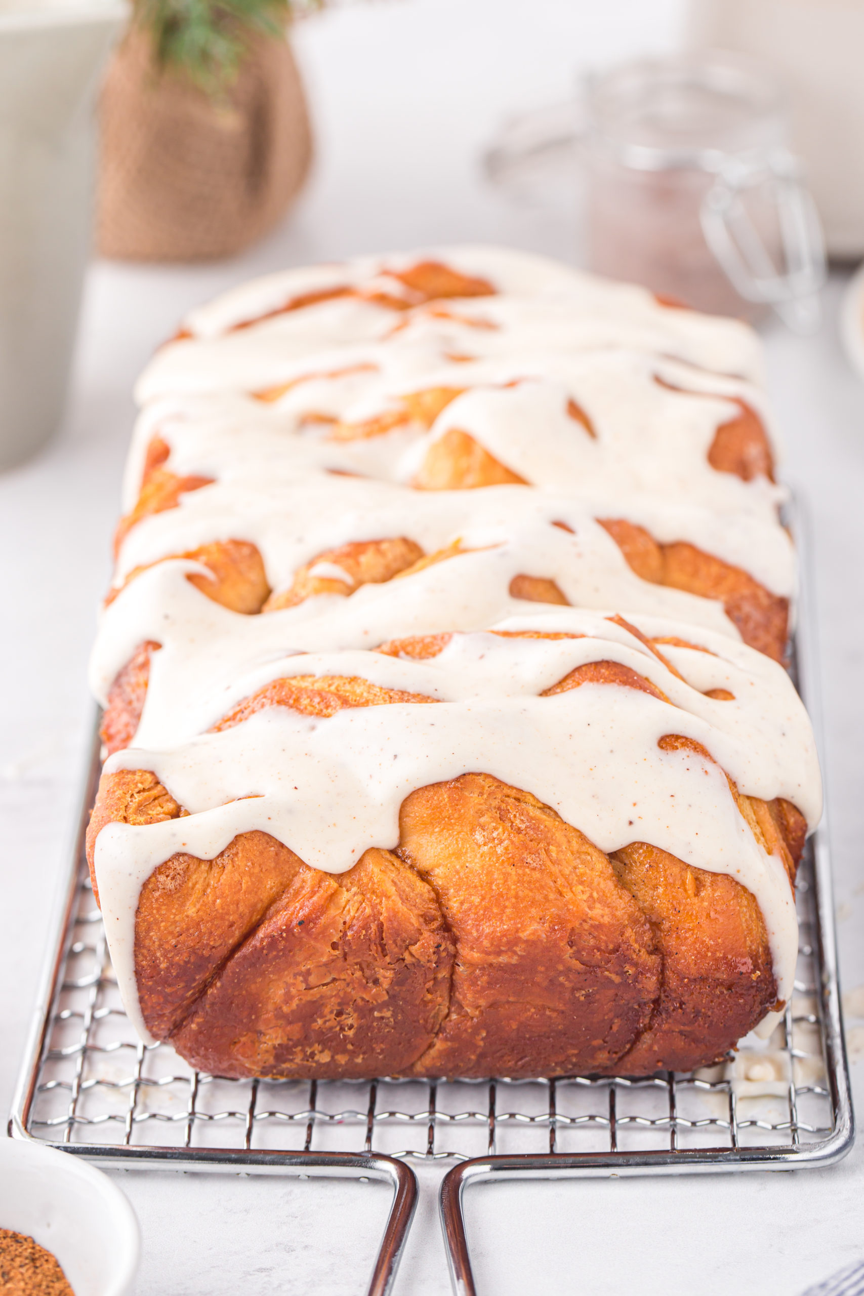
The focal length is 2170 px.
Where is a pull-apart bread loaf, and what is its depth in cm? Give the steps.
Pixel: (451, 682)
Endpoints: (451, 254), (451, 1070)
Apparent span = 1070 − 254 = 816 px
Real span ≈ 13.9 cm
Distance = focal length × real span ÷ apparent span = 2170 × 13.9 ÷ 816 = 37.0 cm
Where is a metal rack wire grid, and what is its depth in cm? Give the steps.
Pixel: (415, 1112)
Endpoints: (39, 1080), (829, 1099)
Apparent span = √((829 − 39)² + (1099 − 1080)²) = 790 px
Real span ≈ 13.4 cm
Distance = focal length × real span ÷ apparent span = 2170 × 13.4 ÷ 790 = 36.8 cm
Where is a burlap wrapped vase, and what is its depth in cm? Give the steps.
Pixel: (198, 156)
Endpoints: (97, 234), (297, 75)
Apparent span = √((297 − 97)² + (234 − 75)²) = 256 px
Real span ≈ 6.7 cm
Distance = focal length × real span ÷ apparent span = 2170 × 6.7 ÷ 256 = 56.8 cm
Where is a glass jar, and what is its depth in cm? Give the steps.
Pixel: (687, 186)
Endpoints: (580, 100), (819, 287)
Apparent span = √((819 − 580)² + (287 − 100)²) = 303 px
Real span ≈ 7.6 cm
Distance = focal length × real span ÷ apparent span = 2170 × 7.6 ÷ 303 = 54.4 cm
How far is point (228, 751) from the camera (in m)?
0.357
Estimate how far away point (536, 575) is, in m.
0.391
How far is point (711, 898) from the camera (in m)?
0.353
